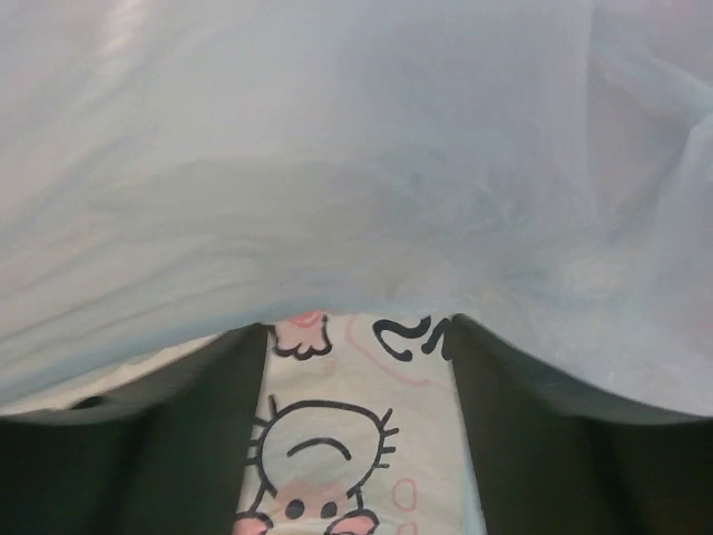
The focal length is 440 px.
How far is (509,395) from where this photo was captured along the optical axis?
89 millimetres

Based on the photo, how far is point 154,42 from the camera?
25.3cm

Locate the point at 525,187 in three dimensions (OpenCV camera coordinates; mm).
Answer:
(82, -41, 217)

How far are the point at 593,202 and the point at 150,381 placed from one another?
0.688ft

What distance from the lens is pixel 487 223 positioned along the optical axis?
0.735 ft

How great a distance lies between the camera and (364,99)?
0.232 meters

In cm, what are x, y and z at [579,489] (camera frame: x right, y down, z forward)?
(3.1, 3.1, 6.1)

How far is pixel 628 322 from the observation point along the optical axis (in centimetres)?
21.9

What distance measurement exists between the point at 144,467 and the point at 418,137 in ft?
0.636

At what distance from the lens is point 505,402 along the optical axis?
9.2 centimetres

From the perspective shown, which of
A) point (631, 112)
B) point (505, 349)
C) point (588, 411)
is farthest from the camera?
point (631, 112)

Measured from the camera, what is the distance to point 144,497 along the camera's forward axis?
2.63 inches

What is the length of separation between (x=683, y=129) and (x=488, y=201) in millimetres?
92

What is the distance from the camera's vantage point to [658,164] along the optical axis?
0.204 metres

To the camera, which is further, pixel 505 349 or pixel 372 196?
pixel 372 196

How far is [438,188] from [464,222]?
0.022m

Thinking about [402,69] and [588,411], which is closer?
[588,411]
